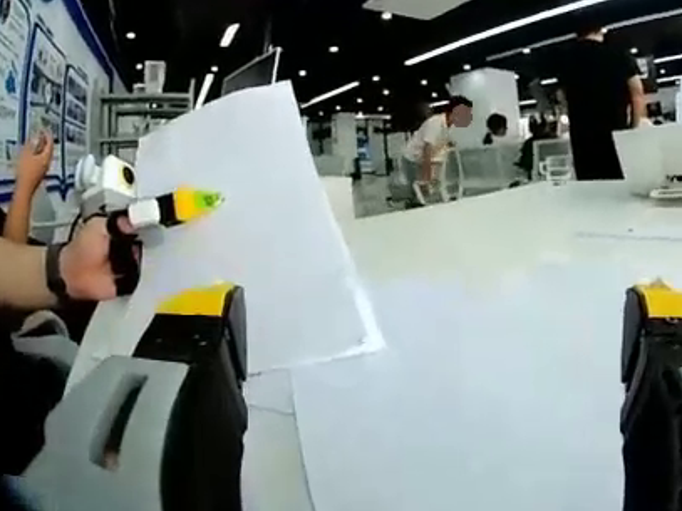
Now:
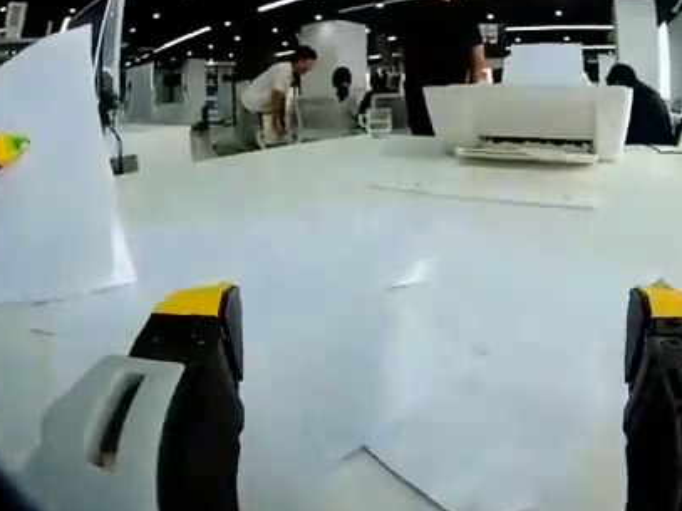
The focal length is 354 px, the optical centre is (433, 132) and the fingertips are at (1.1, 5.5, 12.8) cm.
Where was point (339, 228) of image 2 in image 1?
[556, 278]
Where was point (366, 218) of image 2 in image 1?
[580, 267]
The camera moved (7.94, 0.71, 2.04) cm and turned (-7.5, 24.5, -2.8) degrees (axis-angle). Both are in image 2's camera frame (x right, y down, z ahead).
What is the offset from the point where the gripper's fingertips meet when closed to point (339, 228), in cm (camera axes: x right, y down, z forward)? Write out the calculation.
In image 1: (556, 278)
Lens distortion: too large to triangulate
Depth by eye: about 31.8 cm
Right of the camera: about -8.9 cm
Down from the camera: about 9.1 cm
From the fingertips = (right, down, depth) - fingertips = (-8.9, 9.1, 31.8) - (1.1, 5.5, 12.8) = (-10.0, 3.6, 19.0) cm
Between the fingers? no
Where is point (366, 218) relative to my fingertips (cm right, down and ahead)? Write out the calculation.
In image 1: (580, 267)
Lens distortion: too large to triangulate
Depth by eye: about 34.9 cm
Right of the camera: about -6.8 cm
Down from the camera: about 8.8 cm
From the fingertips = (right, down, depth) - fingertips = (-6.8, 8.8, 34.9) - (1.1, 5.5, 12.8) = (-7.9, 3.3, 22.1) cm
Between the fingers? no
